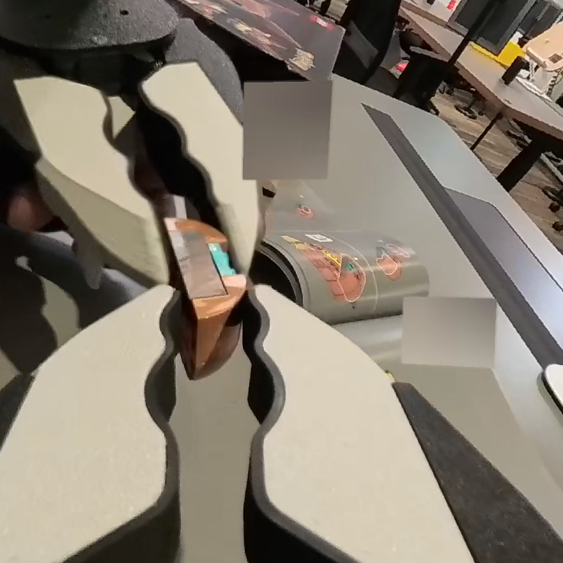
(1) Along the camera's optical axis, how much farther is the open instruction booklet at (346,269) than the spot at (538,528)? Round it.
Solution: ~10 inches.
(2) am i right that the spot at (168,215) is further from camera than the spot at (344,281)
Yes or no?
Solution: No.
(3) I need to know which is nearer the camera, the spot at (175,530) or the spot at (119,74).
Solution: The spot at (175,530).
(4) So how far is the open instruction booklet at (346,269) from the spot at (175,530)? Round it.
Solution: ~11 inches.
